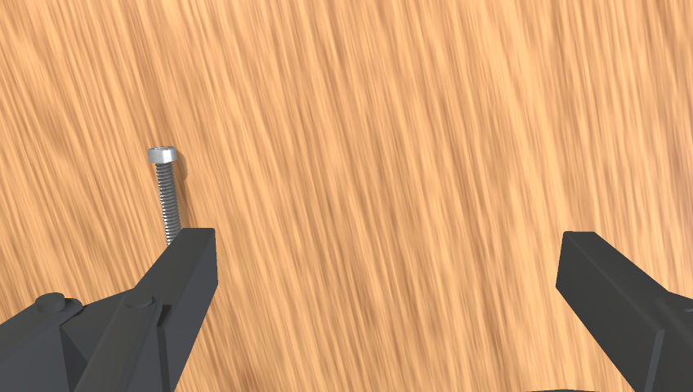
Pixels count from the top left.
- jaw tips to the bolt forward along the tool axis: 0.128 meters
- the bolt side relative to gripper (left/right): left
